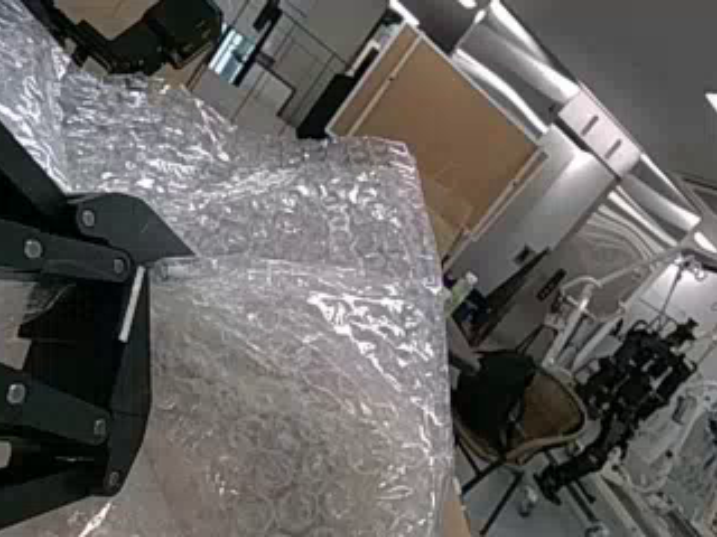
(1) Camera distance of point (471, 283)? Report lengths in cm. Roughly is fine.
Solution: 163cm.
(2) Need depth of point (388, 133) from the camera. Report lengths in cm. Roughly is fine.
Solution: 343cm.
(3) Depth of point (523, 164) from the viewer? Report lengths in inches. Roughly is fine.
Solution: 146in.
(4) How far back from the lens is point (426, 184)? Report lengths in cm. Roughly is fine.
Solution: 189cm.
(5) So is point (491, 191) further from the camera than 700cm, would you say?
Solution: Nope.
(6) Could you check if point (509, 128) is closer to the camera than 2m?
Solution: Nope.
